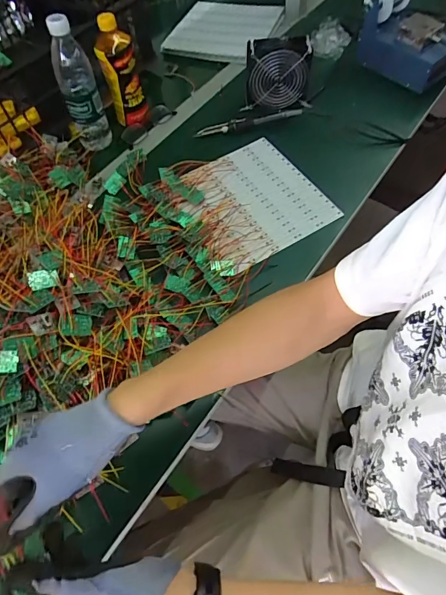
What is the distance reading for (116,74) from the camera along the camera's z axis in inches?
28.74

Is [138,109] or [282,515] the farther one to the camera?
[138,109]

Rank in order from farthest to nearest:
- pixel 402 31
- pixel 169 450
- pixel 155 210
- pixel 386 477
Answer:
pixel 402 31 → pixel 155 210 → pixel 169 450 → pixel 386 477

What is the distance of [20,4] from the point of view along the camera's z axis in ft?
3.422

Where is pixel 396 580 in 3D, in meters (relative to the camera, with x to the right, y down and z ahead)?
(0.155, 0.252, 0.356)

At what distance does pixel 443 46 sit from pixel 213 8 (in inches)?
23.10

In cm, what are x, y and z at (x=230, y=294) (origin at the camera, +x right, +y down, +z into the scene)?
(1.1, -0.4, 59.7)

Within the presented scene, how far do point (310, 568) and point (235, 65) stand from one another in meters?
0.996

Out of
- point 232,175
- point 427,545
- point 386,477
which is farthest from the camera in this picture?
point 232,175

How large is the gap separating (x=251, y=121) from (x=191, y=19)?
1.535 feet

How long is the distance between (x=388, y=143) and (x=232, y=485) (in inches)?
28.61

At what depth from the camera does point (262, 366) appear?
425mm

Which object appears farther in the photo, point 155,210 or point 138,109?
point 138,109

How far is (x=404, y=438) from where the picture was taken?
0.376 metres

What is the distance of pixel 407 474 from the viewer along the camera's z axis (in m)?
0.373

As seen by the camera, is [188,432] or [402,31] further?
[402,31]

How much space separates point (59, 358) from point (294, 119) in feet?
2.087

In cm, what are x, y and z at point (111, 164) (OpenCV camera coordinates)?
(-21.7, -25.9, 77.4)

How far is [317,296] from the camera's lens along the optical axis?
16.58 inches

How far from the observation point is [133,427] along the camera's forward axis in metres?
0.362

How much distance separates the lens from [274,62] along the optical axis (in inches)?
30.19

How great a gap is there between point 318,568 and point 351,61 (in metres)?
0.994

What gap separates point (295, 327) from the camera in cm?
41.1
